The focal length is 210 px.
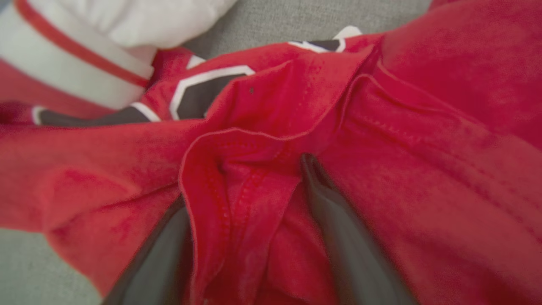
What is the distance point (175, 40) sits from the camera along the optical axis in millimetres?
107
